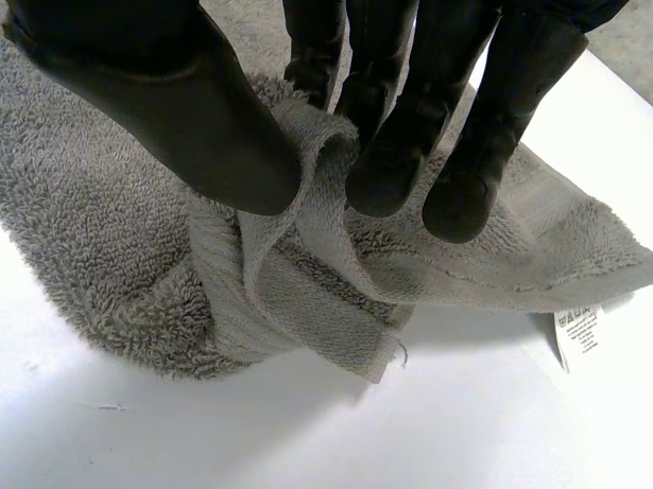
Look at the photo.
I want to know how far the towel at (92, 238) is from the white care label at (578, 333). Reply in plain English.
Straight-line distance, the towel at (92, 238) to the white care label at (578, 333): 24.0 cm.
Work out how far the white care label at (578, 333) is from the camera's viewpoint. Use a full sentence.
The camera sees the white care label at (578, 333) at a depth of 22.8 cm.
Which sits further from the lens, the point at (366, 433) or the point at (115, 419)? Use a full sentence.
Ranking the point at (115, 419) and the point at (366, 433) by depth, the farther comes out as the point at (366, 433).
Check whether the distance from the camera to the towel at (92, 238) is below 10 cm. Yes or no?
no
